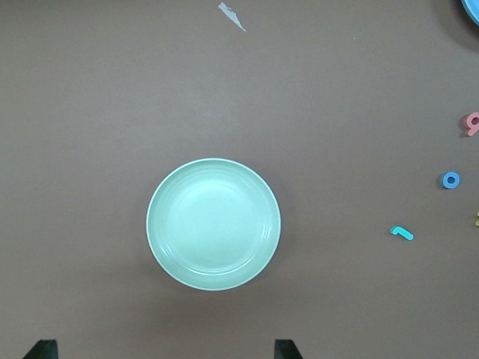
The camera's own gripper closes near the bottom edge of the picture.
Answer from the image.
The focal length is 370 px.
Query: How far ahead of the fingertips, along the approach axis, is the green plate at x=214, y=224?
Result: 39.8cm
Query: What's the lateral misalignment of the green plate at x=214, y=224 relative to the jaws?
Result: right by 4.8cm
